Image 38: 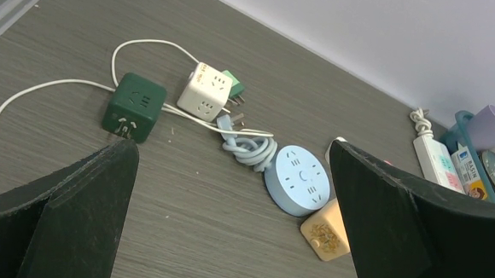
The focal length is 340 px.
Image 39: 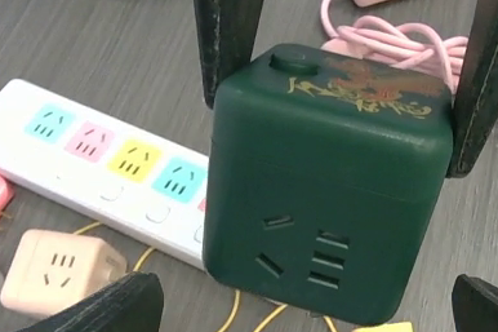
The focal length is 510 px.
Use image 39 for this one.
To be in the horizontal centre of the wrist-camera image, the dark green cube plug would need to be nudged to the left.
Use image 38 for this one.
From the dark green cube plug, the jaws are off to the right as seen in the photo.
